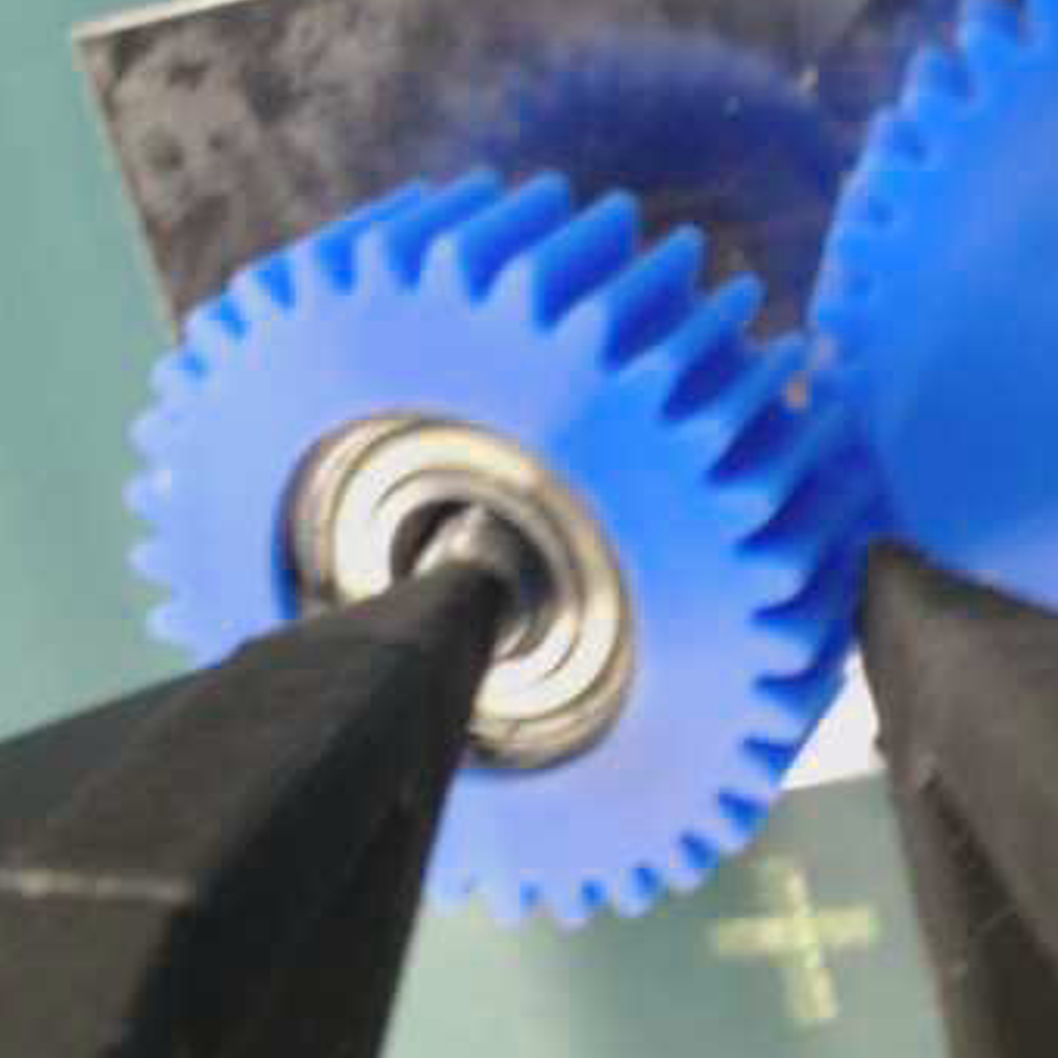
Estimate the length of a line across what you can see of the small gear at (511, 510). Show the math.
Physical size ≈ 6.0 cm
Edge pixels: (257, 265), (784, 772)
Size in the image = √((784 - 257)² + (772 - 265)²) = 731 px
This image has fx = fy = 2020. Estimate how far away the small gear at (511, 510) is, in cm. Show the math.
Depth = focal length × physical size / size in the image = 2020 × 6.0 / 731 = 16.6 cm
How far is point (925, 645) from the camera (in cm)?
14.2
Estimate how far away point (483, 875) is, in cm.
17.7
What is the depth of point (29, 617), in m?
0.257
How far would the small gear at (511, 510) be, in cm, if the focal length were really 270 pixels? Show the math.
Depth = focal length × physical size / size in the image = 270 × 6.0 / 731 = 2.2 cm
